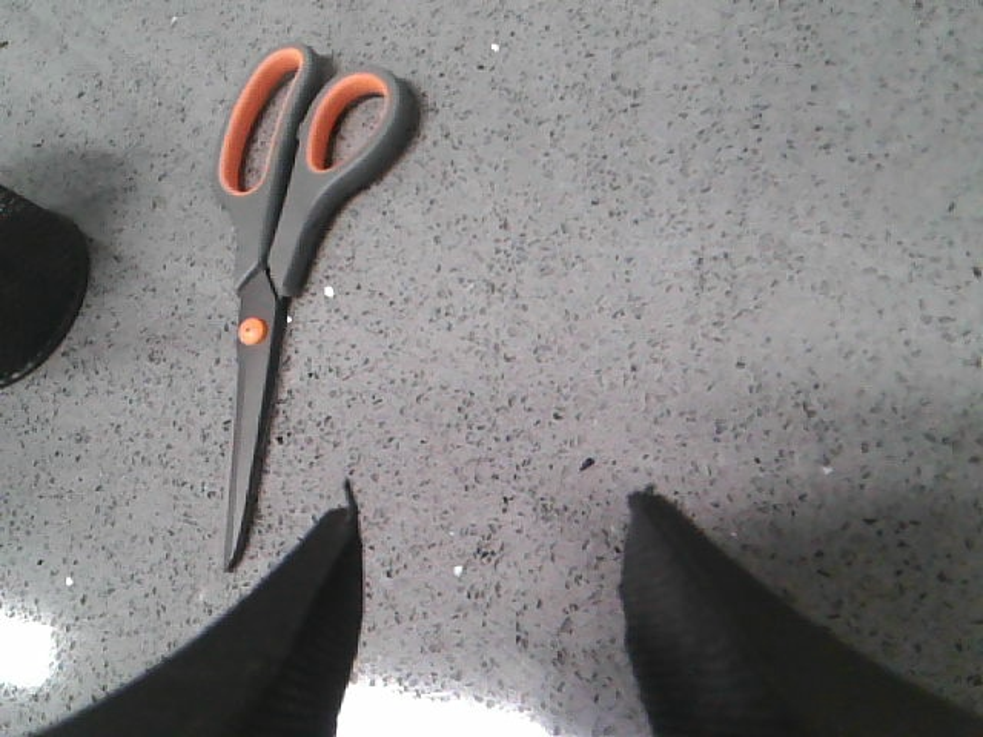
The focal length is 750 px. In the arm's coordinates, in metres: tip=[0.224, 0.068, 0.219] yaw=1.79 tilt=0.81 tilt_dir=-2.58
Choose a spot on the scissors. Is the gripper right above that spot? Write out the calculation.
Scissors: pixel (281, 215)
Spot straight below the gripper: (628, 600)
Error right in the picture ~ -0.109 m
Error up in the picture ~ 0.139 m
Picture right, in the arm's axes = (cos(yaw), sin(yaw)) = (cos(1.79), sin(1.79)) = (-0.217, 0.976)
Picture up, in the arm's axes = (-sin(yaw), cos(yaw)) = (-0.976, -0.217)
Move = error right * picture right + error up * picture up = -0.109 * (-0.217, 0.976) + 0.139 * (-0.976, -0.217) = (-0.112, -0.137) m
New position = tip + move = (0.224, 0.068) + (-0.112, -0.137) = (0.112, -0.069) m
Length of the move = sqrt((-0.112)**2 + (-0.137)**2) = 0.177 m
Lined up (within 0.02 m)? 0.177 >= 0.02, so no
